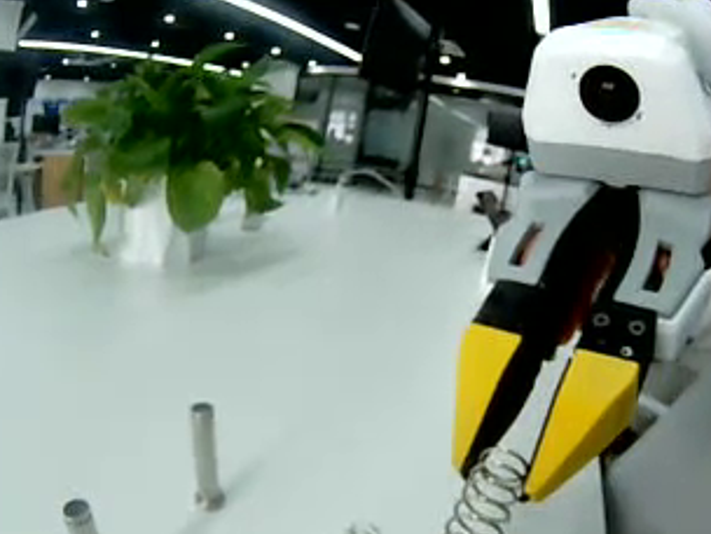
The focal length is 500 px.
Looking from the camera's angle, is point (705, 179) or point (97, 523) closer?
point (705, 179)

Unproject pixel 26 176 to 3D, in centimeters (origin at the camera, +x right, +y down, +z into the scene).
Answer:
(-251.9, -81.2, 315.4)

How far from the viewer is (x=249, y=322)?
0.489 meters

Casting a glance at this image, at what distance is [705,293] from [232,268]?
0.608m

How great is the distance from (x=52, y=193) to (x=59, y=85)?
7.577 feet

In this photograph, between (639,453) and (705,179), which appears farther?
(639,453)

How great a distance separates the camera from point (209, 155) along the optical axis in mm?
585

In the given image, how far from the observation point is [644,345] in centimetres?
12.9

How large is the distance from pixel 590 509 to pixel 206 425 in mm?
229

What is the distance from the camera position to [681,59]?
13.7cm

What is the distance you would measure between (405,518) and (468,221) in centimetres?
133.1

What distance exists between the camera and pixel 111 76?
204.25 inches

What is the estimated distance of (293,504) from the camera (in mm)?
242

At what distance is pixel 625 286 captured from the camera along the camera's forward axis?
0.147 m

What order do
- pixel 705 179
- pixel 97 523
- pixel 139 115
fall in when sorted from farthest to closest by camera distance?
pixel 139 115
pixel 97 523
pixel 705 179

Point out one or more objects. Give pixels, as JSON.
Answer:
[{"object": "held spring", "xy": [473, 521]}]

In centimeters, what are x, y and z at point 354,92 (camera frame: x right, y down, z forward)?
(-6.9, -215.3, 585.7)

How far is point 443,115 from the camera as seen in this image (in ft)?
19.099
